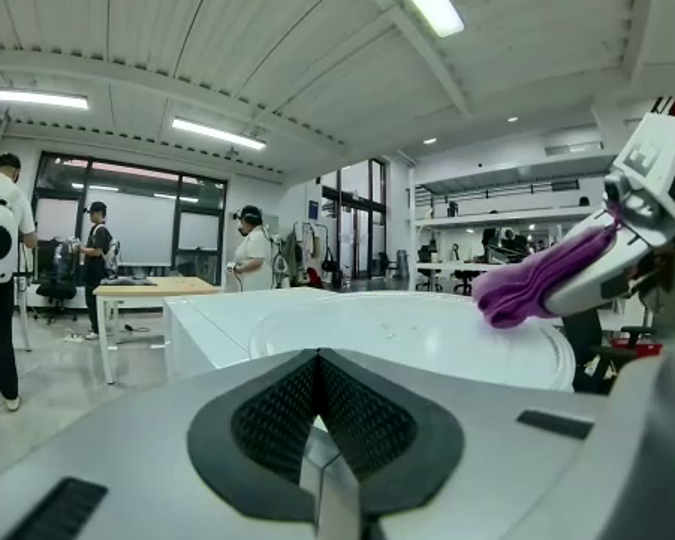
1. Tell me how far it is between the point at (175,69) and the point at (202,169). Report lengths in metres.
2.44
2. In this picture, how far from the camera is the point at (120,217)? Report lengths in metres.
2.80
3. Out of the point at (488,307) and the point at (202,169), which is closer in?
point at (488,307)
